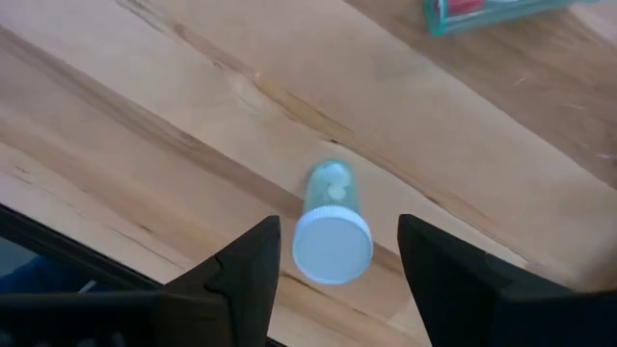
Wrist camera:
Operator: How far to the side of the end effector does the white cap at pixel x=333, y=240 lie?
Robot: 0.5 centimeters to the left
